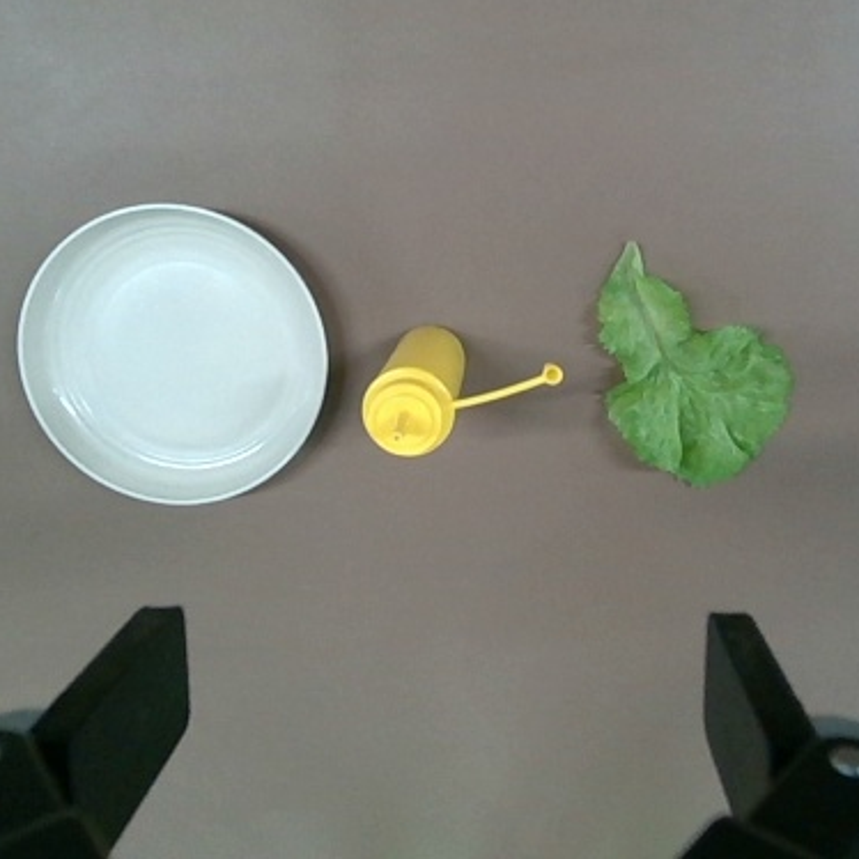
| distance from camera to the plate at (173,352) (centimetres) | 58.9 |
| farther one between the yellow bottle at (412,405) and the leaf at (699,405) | leaf |
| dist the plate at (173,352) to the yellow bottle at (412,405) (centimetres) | 22.6 |
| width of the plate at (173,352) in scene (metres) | 0.198 |
